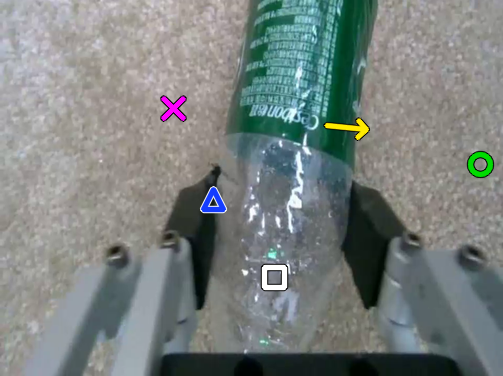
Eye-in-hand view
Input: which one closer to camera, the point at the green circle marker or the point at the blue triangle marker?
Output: The point at the blue triangle marker
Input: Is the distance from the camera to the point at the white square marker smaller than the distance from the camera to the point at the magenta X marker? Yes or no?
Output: Yes
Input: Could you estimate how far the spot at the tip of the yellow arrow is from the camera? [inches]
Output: 5.6 inches
